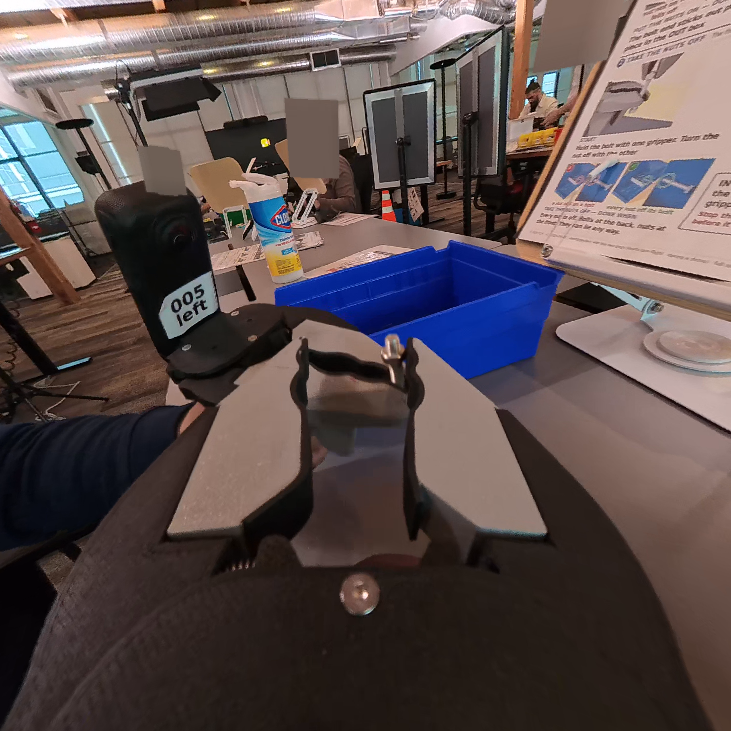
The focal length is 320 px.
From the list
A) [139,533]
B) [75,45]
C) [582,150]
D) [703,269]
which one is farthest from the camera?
[75,45]

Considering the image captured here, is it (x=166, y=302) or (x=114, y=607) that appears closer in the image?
(x=114, y=607)

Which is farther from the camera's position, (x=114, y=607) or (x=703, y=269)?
(x=703, y=269)

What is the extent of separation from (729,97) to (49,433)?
619 millimetres

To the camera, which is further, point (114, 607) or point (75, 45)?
point (75, 45)

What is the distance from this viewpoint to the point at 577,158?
0.340 metres

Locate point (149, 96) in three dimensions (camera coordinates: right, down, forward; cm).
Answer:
(-81.3, -100.5, 120.8)

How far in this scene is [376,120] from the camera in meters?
1.208

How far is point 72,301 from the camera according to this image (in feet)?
13.789

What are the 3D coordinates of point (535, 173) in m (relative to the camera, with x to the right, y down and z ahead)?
(1.364, -1.550, 2.690)

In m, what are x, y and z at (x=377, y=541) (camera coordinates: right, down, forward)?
(0.008, 0.131, 0.237)

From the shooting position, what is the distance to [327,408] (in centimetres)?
14.6

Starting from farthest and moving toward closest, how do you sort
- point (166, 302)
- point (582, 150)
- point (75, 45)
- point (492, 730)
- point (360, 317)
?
point (75, 45) > point (360, 317) > point (582, 150) > point (166, 302) > point (492, 730)

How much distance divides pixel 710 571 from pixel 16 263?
10.561 feet

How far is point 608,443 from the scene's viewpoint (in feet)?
0.912

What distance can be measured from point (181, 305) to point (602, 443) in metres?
0.337

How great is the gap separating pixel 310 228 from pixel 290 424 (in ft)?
4.967

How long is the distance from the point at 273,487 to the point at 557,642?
0.177 ft

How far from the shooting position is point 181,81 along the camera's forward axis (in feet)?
4.054

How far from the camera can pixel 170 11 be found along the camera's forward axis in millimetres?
4580

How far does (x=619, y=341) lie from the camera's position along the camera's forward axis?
388mm

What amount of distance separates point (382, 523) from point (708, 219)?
0.330 metres

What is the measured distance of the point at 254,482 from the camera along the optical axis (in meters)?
0.071
